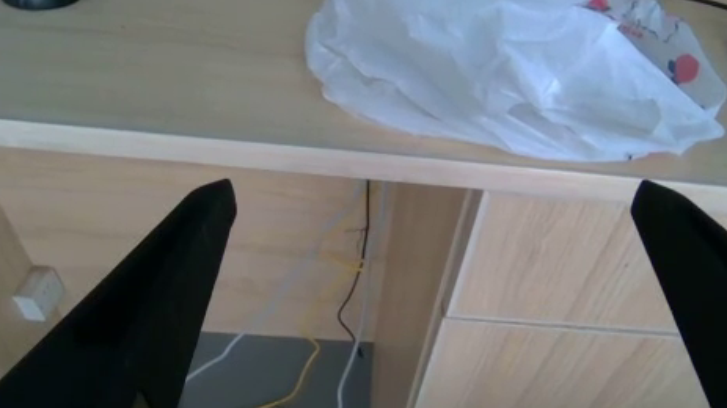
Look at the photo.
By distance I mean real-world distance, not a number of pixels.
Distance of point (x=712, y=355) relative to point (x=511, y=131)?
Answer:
I'd say 20.3cm.
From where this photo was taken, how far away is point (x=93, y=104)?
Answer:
About 31.3cm.
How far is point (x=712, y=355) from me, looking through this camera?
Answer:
The depth is 9.1cm.
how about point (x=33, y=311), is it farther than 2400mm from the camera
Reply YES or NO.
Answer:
NO
